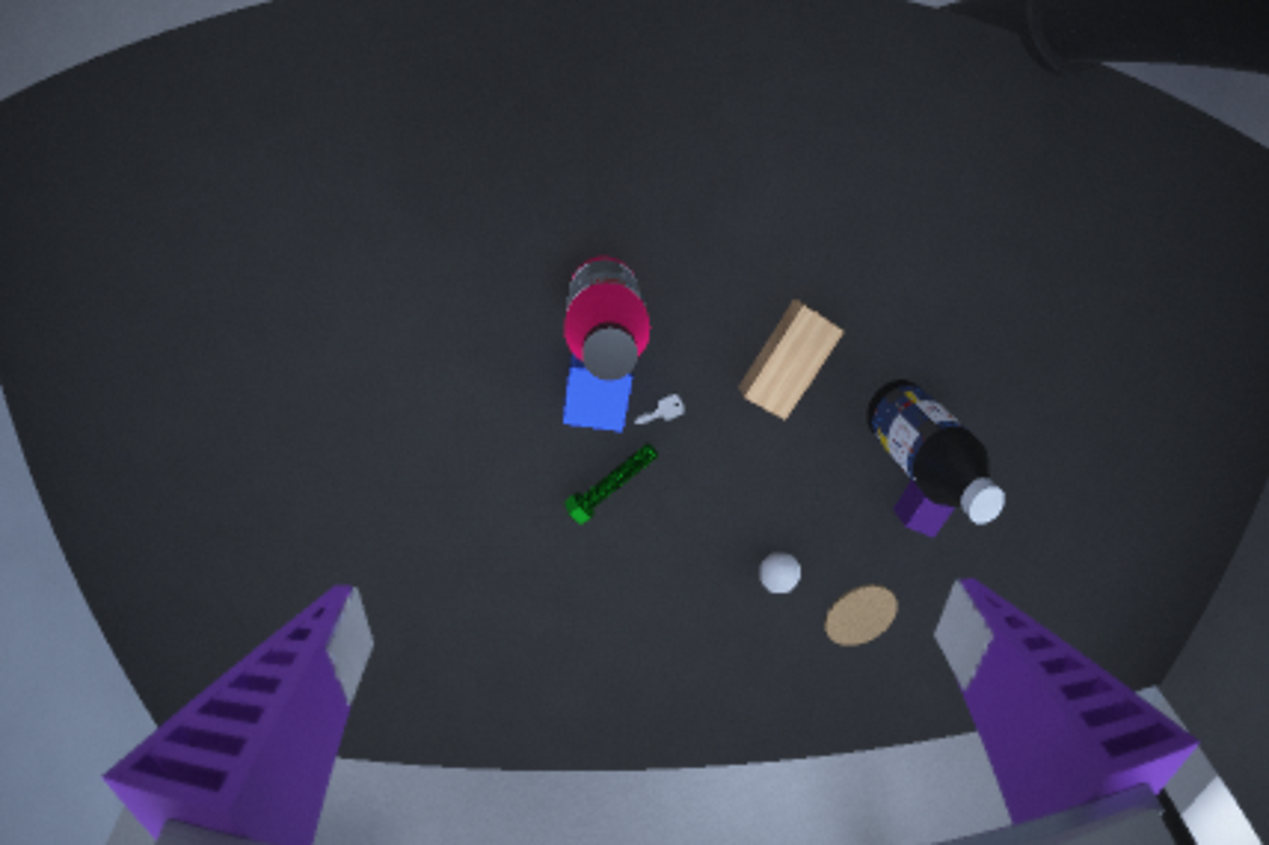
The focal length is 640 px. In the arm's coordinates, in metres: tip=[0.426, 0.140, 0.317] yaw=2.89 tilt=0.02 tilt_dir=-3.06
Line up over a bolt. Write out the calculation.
Bolt: pixel (609, 484)
Spot straight below the gripper: (605, 239)
Gap right in the picture ~ 0.004 m
Gap up in the picture ~ -0.203 m
Picture right, in the arm's axes = (cos(yaw), sin(yaw)) = (cos(2.89), sin(2.89)) = (-0.969, 0.249)
Picture up, in the arm's axes = (-sin(yaw), cos(yaw)) = (-0.249, -0.969)
Move = gap right * picture right + gap up * picture up = 0.004 * (-0.969, 0.249) + (-0.203) * (-0.249, -0.969) = (0.047, 0.198) m
Target = tip + move = (0.426, 0.140) + (0.047, 0.198) = (0.473, 0.338) m
Distance to move = sqrt(0.047**2 + 0.198**2) = 0.204 m
Already lined up (within 0.02 m)? 0.204 >= 0.02, so no
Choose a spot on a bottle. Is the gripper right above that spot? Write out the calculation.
Bottle: pixel (609, 309)
Spot straight below the gripper: (605, 239)
Gap right in the picture ~ -0.001 m
Gap up in the picture ~ -0.022 m
Picture right, in the arm's axes = (cos(yaw), sin(yaw)) = (cos(2.89), sin(2.89)) = (-0.969, 0.249)
Picture up, in the arm's axes = (-sin(yaw), cos(yaw)) = (-0.249, -0.969)
Move = gap right * picture right + gap up * picture up = -0.001 * (-0.969, 0.249) + (-0.022) * (-0.249, -0.969) = (0.006, 0.021) m
Target = tip + move = (0.426, 0.140) + (0.006, 0.021) = (0.432, 0.161) m
Distance to move = sqrt(0.006**2 + 0.021**2) = 0.022 m
Lined up (within 0.02 m)? 0.022 >= 0.02, so no
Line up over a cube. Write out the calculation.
Cube: pixel (594, 398)
Spot straight below the gripper: (605, 239)
Gap right in the picture ~ -0.009 m
Gap up in the picture ~ -0.114 m
Picture right, in the arm's axes = (cos(yaw), sin(yaw)) = (cos(2.89), sin(2.89)) = (-0.969, 0.249)
Picture up, in the arm's axes = (-sin(yaw), cos(yaw)) = (-0.249, -0.969)
Move = gap right * picture right + gap up * picture up = -0.009 * (-0.969, 0.249) + (-0.114) * (-0.249, -0.969) = (0.037, 0.108) m
Target = tip + move = (0.426, 0.140) + (0.037, 0.108) = (0.463, 0.248) m
Distance to move = sqrt(0.037**2 + 0.108**2) = 0.114 m
Already lined up (within 0.02 m)? 0.114 >= 0.02, so no
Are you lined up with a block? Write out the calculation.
Block: pixel (790, 360)
Spot straight below the gripper: (605, 239)
Gap right in the picture ~ 0.147 m
Gap up in the picture ~ -0.088 m
Picture right, in the arm's axes = (cos(yaw), sin(yaw)) = (cos(2.89), sin(2.89)) = (-0.969, 0.249)
Picture up, in the arm's axes = (-sin(yaw), cos(yaw)) = (-0.249, -0.969)
Move = gap right * picture right + gap up * picture up = 0.147 * (-0.969, 0.249) + (-0.088) * (-0.249, -0.969) = (-0.121, 0.122) m
Target = tip + move = (0.426, 0.140) + (-0.121, 0.122) = (0.305, 0.262) m
Distance to move = sqrt((-0.121)**2 + 0.122**2) = 0.172 m
Lined up (within 0.02 m)? 0.172 >= 0.02, so no
